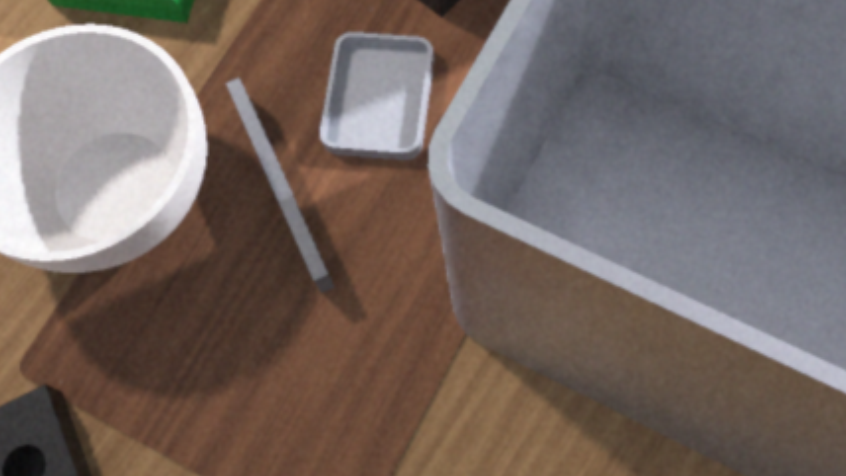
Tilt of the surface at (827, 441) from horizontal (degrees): 90
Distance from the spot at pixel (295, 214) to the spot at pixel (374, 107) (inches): 3.5
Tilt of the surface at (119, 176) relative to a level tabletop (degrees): 0
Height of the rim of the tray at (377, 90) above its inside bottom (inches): 0.3
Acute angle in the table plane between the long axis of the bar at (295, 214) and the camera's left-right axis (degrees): 65
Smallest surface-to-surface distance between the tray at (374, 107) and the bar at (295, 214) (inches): 1.1
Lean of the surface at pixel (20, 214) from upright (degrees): 37
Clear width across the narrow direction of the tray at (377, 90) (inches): 2.2
